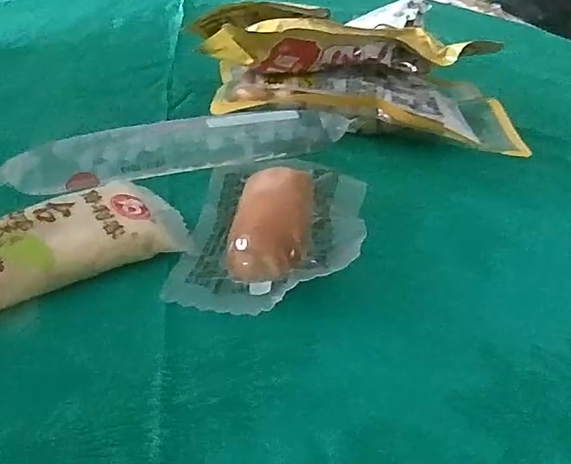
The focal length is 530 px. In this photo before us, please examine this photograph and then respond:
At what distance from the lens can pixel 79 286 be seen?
153 millimetres

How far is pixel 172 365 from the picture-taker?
134 millimetres

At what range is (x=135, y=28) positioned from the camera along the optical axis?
367 millimetres

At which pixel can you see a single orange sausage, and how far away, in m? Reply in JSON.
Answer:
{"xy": [266, 228], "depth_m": 0.158}

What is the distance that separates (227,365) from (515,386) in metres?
0.086

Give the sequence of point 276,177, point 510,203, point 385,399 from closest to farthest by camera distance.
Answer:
point 385,399, point 276,177, point 510,203

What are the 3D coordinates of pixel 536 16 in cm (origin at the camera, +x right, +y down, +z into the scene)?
(59.5, -54.2, 108.5)

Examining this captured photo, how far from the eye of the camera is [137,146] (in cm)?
19.8

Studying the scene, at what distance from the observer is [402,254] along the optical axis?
184 millimetres

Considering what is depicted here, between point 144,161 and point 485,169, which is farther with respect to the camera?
point 485,169

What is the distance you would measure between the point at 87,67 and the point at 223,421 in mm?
254

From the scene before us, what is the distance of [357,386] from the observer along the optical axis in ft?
0.446

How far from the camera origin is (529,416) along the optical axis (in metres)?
0.136

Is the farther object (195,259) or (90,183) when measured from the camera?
(90,183)

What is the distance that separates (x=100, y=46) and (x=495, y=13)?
102.4cm

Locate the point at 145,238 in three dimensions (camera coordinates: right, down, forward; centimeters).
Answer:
(-4.3, 0.1, 16.2)

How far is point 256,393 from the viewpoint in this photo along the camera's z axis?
5.11 inches

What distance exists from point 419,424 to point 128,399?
0.076 m

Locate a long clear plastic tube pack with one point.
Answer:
(167, 150)

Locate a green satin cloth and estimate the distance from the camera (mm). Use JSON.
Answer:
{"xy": [184, 444], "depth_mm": 115}
